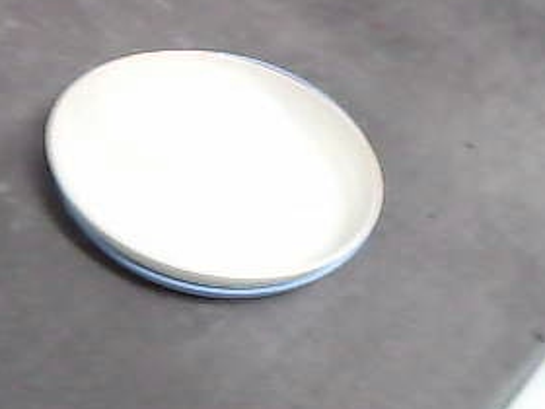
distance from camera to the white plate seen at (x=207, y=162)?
Around 22.2 inches
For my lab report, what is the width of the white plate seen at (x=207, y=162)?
Around 8.1 inches
